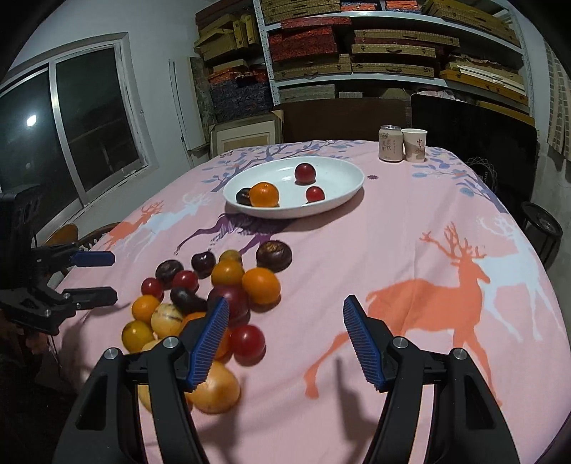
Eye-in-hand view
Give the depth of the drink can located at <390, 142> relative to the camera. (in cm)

About 45.9 centimeters.

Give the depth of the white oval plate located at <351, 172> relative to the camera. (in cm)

About 39.7 centimeters.

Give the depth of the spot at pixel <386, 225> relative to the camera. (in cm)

About 28.1 centimeters.

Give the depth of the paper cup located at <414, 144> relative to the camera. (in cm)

About 44.4 centimeters.

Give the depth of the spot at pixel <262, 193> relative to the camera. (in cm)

About 33.0 centimeters.

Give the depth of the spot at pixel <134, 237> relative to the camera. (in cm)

About 38.2 centimeters.

